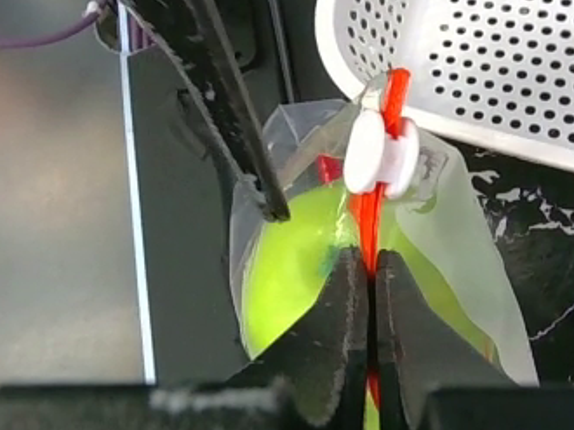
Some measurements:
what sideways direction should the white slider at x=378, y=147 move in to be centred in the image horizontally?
Left
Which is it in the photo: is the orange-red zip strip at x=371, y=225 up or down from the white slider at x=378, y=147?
Down
